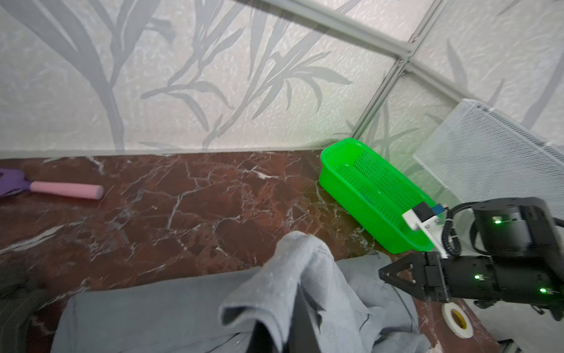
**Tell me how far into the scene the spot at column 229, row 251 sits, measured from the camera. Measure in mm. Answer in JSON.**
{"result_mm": 444}

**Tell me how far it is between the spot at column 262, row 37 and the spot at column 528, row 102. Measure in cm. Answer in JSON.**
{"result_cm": 66}

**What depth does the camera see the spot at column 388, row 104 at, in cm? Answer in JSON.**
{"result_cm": 78}

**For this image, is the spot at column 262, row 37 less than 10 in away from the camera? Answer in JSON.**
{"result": false}

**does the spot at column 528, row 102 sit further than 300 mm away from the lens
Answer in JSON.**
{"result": true}

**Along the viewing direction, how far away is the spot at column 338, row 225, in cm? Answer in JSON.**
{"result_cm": 59}

